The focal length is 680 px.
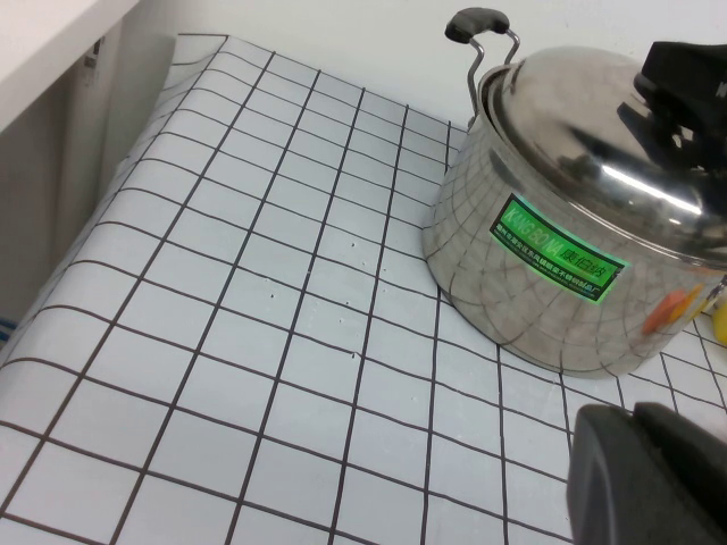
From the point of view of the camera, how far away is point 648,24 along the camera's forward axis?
671 millimetres

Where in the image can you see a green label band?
(556, 256)

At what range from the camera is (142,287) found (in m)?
0.43

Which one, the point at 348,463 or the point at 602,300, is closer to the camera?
the point at 348,463

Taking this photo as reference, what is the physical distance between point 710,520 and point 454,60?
0.69m

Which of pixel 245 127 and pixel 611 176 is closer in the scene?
pixel 611 176

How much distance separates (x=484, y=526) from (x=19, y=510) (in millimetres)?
240

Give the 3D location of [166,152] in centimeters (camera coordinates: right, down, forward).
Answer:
(-15.4, -10.3, 55.0)

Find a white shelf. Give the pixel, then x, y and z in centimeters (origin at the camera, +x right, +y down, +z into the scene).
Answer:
(44,44), at (-21.3, -16.1, 46.9)

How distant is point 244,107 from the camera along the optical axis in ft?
2.11

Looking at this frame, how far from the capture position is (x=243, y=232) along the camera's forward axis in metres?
0.51

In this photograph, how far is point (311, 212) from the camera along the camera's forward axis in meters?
0.56

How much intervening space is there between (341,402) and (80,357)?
15.2 cm

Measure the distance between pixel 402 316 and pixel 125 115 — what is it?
42.6cm

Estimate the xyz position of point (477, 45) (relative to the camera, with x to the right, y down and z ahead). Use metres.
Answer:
(0.109, -0.218, 0.637)

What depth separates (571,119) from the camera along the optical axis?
1.478 ft

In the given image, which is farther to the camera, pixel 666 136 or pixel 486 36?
pixel 486 36

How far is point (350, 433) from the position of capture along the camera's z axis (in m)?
0.41

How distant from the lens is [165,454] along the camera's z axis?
356mm
